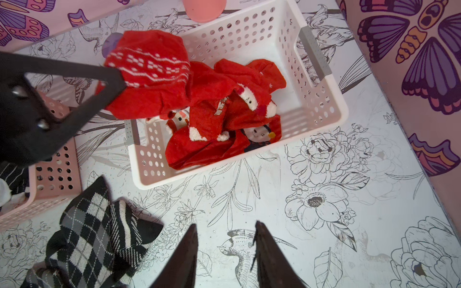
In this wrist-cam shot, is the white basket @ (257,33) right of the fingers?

yep

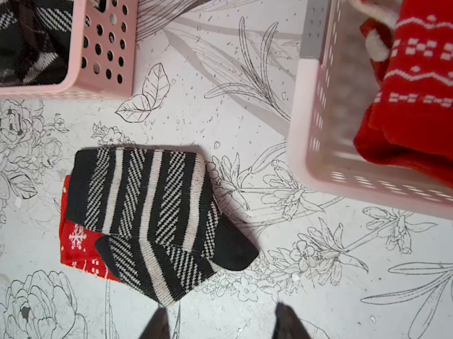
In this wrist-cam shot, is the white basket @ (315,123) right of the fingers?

yep

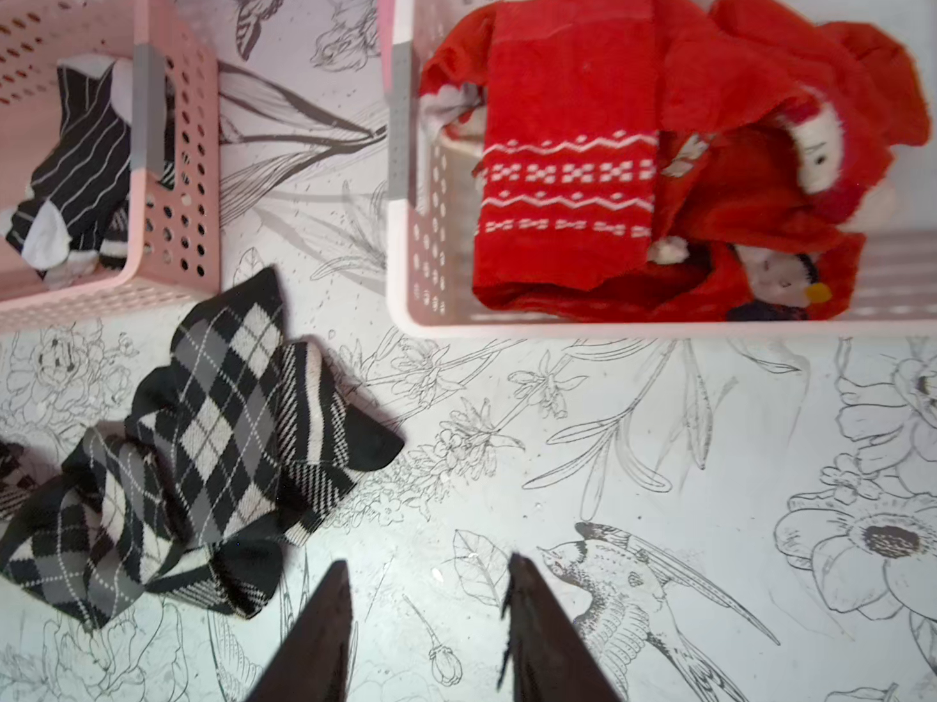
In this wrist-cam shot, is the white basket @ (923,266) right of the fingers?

yep

